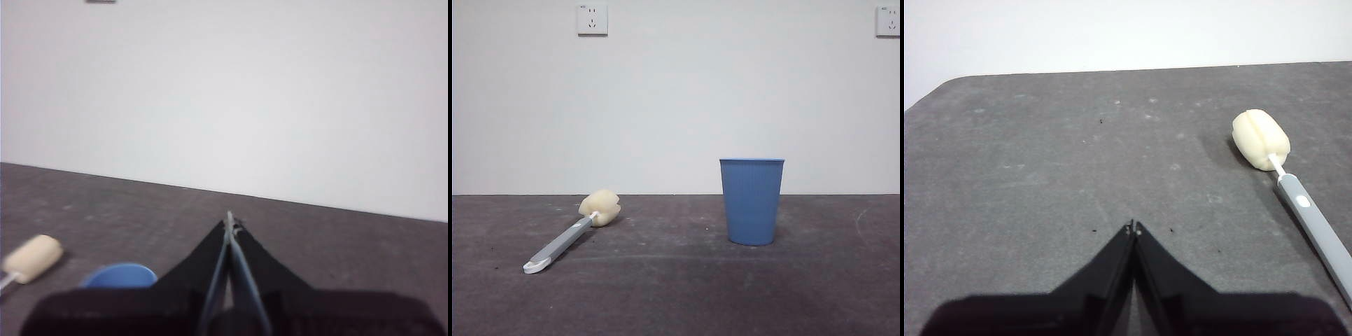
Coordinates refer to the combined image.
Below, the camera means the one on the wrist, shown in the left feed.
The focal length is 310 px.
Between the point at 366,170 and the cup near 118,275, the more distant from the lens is the point at 366,170.
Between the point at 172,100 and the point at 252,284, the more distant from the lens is the point at 172,100.
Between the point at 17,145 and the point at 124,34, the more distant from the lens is the point at 17,145.
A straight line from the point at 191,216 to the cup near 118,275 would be 14 inches long.
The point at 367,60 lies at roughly 26 inches from the camera.
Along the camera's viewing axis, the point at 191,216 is 28 inches out.
